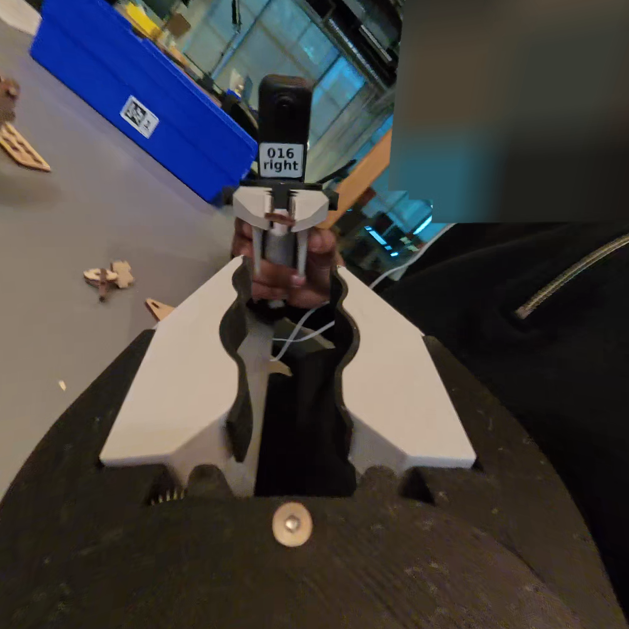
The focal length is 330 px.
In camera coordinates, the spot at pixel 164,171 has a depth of 43.4 centimeters.
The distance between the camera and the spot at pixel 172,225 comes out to 33.1 centimeters.
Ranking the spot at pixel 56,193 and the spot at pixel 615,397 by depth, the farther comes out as the spot at pixel 56,193.
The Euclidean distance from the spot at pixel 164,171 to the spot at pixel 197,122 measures 7.8 centimeters.
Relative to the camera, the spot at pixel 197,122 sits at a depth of 41.5 centimeters.
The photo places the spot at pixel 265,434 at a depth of 22.5 centimeters.
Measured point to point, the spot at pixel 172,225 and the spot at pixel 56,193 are 11.3 centimeters apart.
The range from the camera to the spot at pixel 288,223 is 17.1 centimeters.
